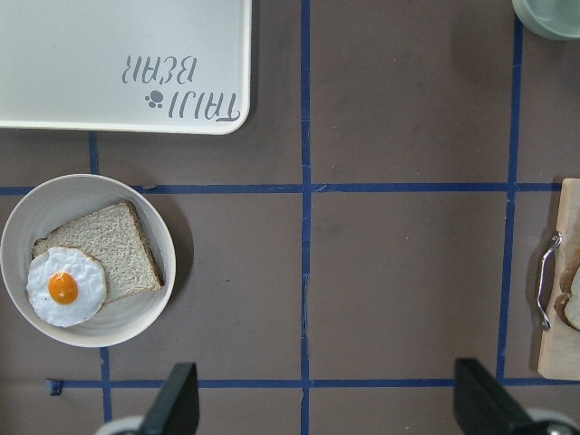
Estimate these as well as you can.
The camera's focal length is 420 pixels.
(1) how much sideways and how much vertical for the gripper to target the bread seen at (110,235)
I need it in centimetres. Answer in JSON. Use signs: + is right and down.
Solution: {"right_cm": -21.9, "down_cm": -0.2}
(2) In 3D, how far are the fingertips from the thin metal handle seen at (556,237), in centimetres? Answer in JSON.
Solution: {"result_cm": 44.6}
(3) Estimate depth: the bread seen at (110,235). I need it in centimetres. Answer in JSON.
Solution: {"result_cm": 47.8}
